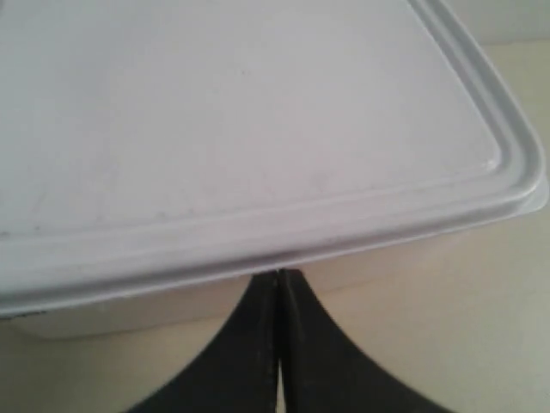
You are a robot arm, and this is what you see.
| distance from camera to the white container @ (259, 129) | 13.2 cm. |
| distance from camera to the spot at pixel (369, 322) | 16.8 cm. |
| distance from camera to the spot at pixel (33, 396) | 13.8 cm. |
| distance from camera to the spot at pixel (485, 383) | 16.2 cm. |
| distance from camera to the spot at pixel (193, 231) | 10.9 cm. |
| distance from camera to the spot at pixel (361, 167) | 13.0 cm. |
